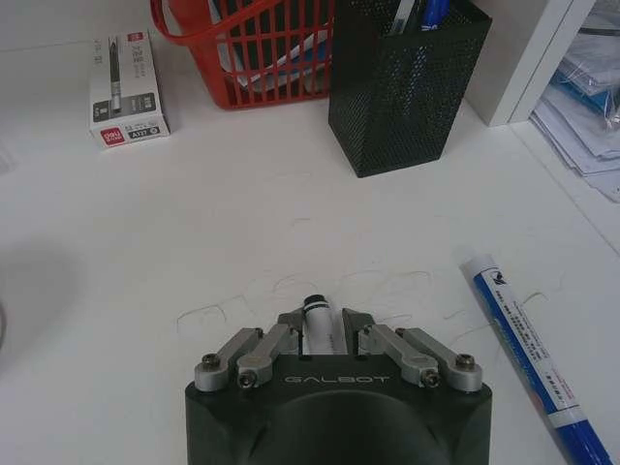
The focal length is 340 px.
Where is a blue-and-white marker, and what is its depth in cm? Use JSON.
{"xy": [582, 443], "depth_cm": 15.1}
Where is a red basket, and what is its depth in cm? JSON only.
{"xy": [262, 52], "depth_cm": 25.2}
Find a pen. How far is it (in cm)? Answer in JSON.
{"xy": [114, 68], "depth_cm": 29.4}
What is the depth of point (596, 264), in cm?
21.9
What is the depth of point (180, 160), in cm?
26.8
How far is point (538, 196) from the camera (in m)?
0.25
